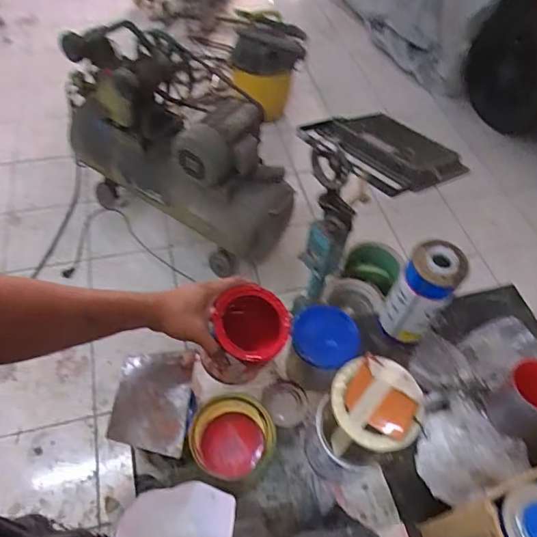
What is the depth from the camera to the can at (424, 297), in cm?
73.1
